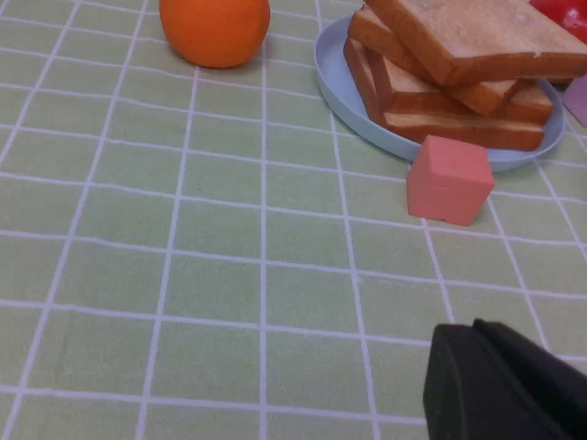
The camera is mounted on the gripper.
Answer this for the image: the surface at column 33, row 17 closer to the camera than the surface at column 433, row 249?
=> no
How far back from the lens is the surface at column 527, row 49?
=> The surface at column 527, row 49 sits about 35.6 cm away.
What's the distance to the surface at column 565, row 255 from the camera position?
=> Around 33.5 cm.
